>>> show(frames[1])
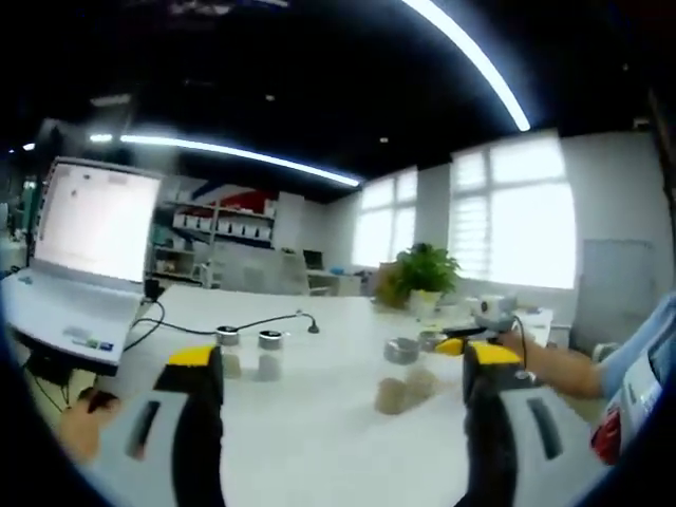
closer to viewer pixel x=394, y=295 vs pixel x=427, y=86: pixel x=394, y=295
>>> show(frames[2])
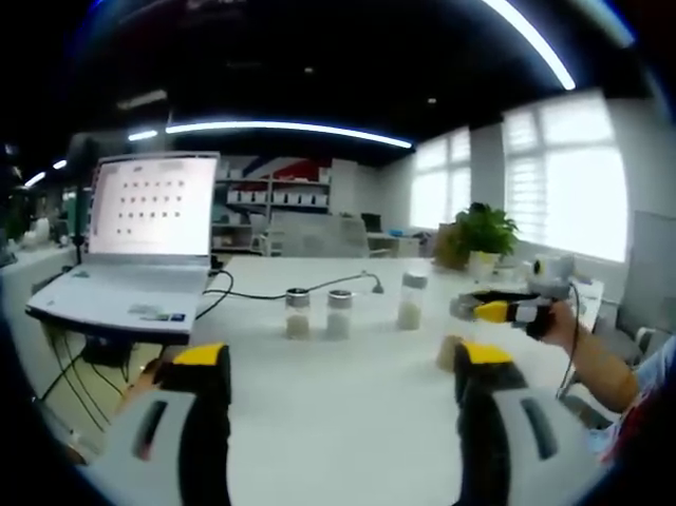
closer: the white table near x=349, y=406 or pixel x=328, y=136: the white table near x=349, y=406
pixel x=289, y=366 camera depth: 307 millimetres
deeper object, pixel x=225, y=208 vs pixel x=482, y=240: pixel x=225, y=208
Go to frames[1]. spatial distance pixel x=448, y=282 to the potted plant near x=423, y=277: 153 millimetres
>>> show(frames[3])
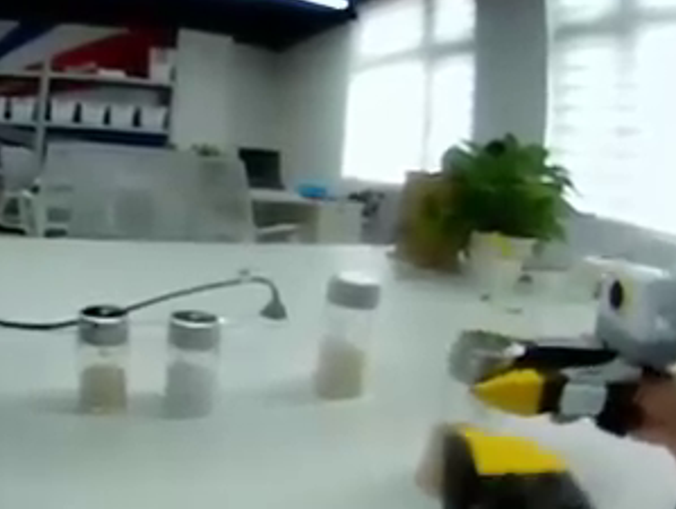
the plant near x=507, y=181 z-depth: 1077 millimetres
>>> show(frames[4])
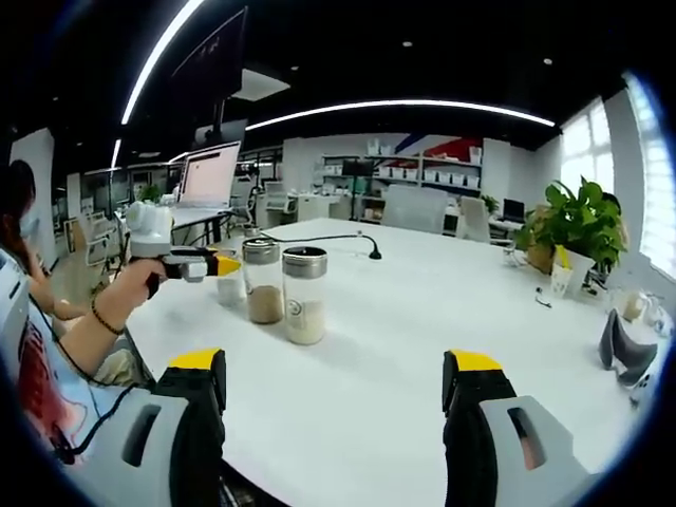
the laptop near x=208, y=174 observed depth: 713 millimetres
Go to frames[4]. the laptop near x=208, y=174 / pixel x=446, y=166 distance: 5040 millimetres
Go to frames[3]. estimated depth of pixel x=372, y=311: 488 millimetres
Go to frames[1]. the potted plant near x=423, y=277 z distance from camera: 1063 millimetres
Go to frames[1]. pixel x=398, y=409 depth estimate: 282 millimetres
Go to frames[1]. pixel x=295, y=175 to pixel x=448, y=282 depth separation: 4111 millimetres
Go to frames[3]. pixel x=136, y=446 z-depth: 333 millimetres
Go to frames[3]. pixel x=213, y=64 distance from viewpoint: 4960 millimetres
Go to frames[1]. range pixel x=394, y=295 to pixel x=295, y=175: 4737 millimetres
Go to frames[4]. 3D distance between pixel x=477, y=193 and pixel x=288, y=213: 4030 millimetres
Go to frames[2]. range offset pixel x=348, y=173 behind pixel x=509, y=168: 3117 millimetres
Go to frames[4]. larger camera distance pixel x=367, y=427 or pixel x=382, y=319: pixel x=382, y=319
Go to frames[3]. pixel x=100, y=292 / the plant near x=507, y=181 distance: 910 millimetres
